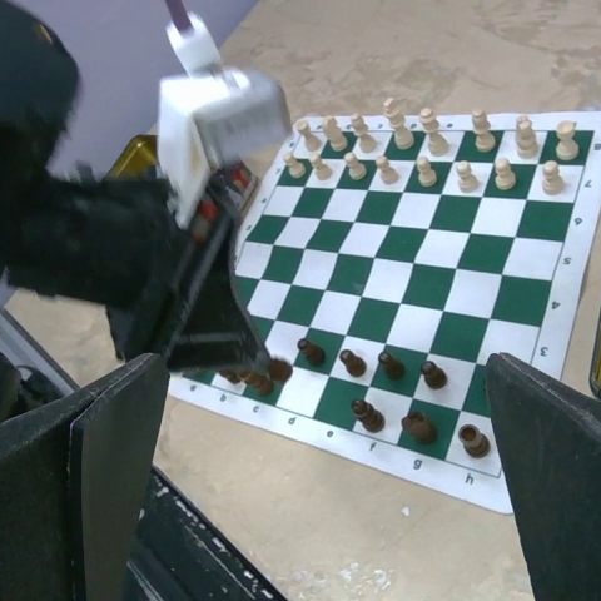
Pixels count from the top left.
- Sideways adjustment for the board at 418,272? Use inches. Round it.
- 3 inches to the right
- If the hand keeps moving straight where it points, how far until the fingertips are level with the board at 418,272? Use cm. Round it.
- about 23 centimeters
